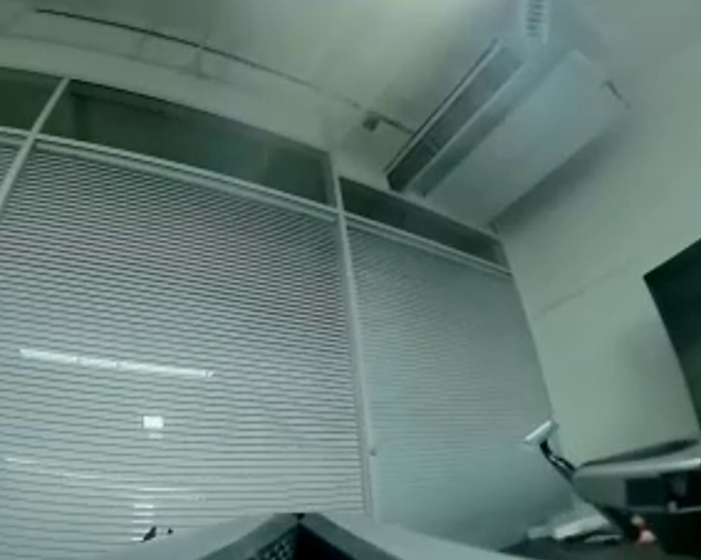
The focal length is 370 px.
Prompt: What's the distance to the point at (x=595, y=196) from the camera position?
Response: 2072 millimetres

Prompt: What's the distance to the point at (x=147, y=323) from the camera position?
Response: 1015 millimetres

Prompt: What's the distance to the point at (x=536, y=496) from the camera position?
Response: 1559 millimetres

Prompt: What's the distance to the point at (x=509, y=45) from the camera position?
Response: 1560 millimetres

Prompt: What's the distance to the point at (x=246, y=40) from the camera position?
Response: 2015 millimetres

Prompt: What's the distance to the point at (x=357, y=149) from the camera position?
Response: 2154 millimetres

